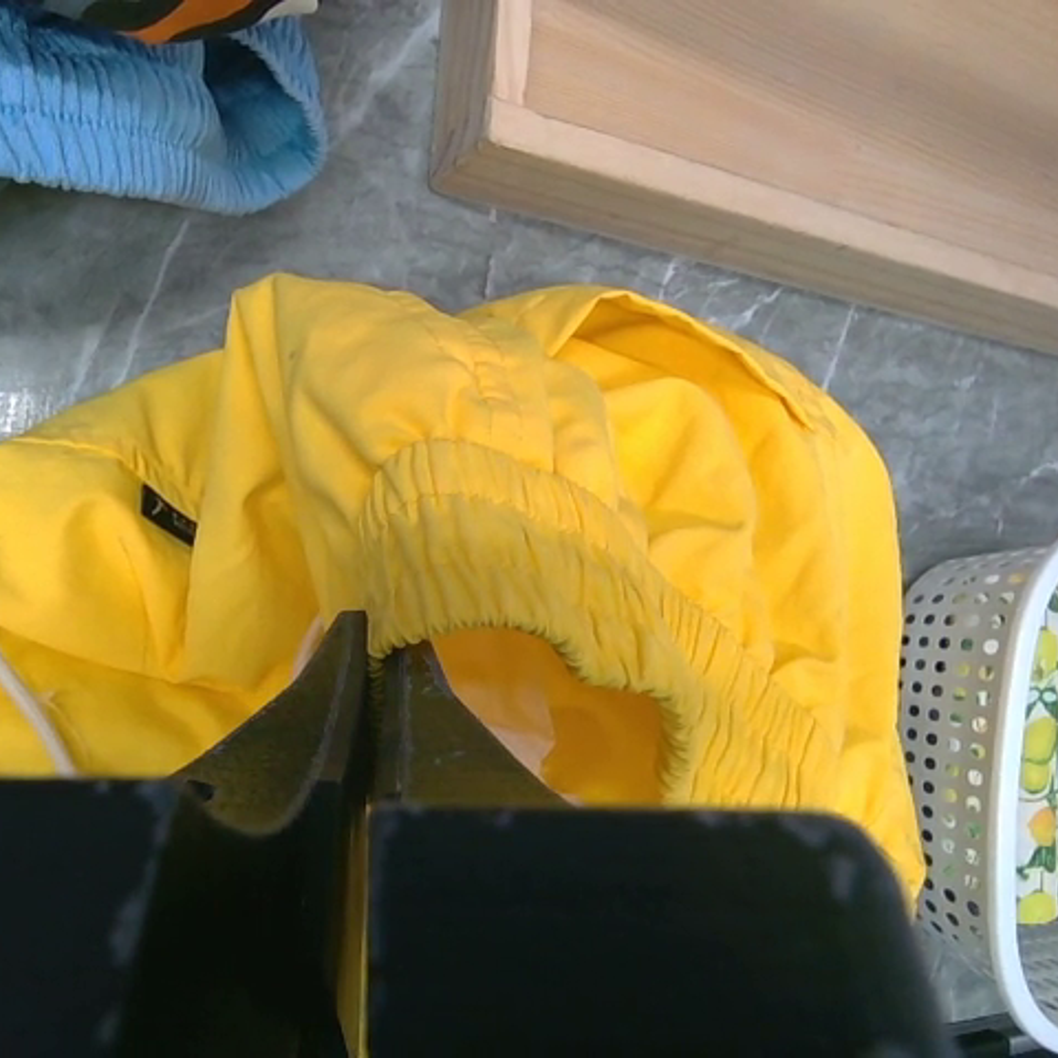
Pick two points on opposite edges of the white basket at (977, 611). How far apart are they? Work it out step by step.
Real size ≈ 19.9 cm
Edge pixels: (1015, 552), (1015, 1017)
Size in pixels = 1017 - 552 = 465 px
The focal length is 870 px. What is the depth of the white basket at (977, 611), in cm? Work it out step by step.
Distance from the camera = focal length * real size / size in pixels = 870 * 19.9 / 465 = 37.2 cm
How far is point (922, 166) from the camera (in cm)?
44.6
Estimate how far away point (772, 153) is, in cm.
40.5
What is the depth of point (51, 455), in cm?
24.7
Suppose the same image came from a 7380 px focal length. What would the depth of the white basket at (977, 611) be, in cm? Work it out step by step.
Distance from the camera = focal length * real size / size in pixels = 7380 * 19.9 / 465 = 315.8 cm
